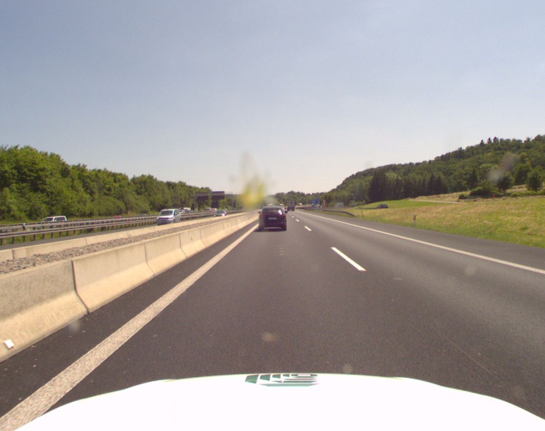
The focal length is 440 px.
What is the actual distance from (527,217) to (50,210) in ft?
247

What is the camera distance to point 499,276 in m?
9.13

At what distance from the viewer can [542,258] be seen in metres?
11.9

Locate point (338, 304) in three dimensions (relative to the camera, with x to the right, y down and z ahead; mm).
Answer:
(1005, 1338, 6790)

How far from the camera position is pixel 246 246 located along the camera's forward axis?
55.8 feet

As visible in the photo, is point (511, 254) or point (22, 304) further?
point (511, 254)

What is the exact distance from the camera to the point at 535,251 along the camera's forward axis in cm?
1362

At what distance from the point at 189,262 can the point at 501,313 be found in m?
8.46

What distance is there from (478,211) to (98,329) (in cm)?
3387

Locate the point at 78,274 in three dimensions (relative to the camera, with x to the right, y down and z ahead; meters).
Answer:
(-2.93, 0.87, 6.73)

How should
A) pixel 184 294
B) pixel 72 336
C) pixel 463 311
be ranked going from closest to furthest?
pixel 72 336, pixel 463 311, pixel 184 294

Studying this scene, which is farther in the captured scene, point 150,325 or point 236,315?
point 236,315

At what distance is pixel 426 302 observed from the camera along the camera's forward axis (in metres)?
6.88

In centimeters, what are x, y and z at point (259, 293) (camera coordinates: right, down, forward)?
(-24, 134, 786)

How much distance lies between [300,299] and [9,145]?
82.0 meters

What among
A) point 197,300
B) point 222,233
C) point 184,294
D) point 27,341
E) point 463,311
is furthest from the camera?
point 222,233

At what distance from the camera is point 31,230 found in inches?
1474

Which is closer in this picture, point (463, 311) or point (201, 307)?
point (463, 311)

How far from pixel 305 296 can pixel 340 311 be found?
44.1 inches

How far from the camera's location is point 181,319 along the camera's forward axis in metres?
6.13

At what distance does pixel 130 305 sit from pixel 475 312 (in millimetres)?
5144

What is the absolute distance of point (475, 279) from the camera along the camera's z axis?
347 inches

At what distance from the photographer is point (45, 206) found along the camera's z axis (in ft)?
255
